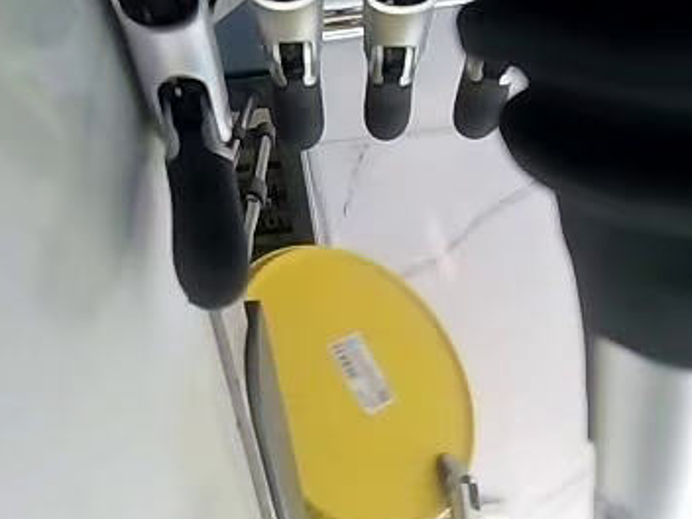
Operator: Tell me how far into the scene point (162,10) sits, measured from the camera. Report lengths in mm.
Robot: ~106 mm.
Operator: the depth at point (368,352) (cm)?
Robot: ~42.7 cm.
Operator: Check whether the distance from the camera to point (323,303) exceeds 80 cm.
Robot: No.
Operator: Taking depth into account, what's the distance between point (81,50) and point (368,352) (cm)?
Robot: ~34.9 cm.
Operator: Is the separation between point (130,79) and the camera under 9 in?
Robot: Yes.
